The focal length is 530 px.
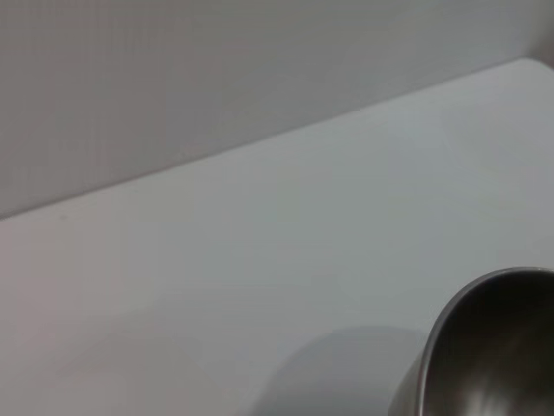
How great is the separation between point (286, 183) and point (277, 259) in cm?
8.6

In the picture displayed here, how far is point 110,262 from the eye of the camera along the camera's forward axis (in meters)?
0.38

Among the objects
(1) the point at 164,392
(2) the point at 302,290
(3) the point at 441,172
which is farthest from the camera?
(3) the point at 441,172

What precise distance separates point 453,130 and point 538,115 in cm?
12.2

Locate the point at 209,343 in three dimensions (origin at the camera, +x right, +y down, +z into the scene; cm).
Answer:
(-4.1, 8.8, 35.0)

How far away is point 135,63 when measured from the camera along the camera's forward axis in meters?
0.35

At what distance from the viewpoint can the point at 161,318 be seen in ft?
1.17

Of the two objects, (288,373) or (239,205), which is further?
(239,205)

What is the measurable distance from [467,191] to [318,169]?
14.3cm

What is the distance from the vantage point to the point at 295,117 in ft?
1.64

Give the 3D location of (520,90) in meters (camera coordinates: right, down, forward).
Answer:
(0.299, -0.143, 0.638)

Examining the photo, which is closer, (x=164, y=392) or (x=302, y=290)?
(x=164, y=392)

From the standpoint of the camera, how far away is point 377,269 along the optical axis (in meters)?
0.41

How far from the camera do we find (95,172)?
1.328ft

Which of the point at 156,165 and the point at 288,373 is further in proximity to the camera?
the point at 156,165

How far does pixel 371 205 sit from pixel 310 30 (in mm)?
156

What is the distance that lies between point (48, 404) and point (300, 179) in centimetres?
26.5

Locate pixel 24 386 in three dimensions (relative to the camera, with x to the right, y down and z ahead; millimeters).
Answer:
(-145, 103, 313)

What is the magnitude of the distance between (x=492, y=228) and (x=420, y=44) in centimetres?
19.6

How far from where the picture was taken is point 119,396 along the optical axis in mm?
318

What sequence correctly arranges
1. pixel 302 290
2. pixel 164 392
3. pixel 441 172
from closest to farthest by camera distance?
pixel 164 392 < pixel 302 290 < pixel 441 172

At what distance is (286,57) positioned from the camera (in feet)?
1.41

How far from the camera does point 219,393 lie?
328 millimetres
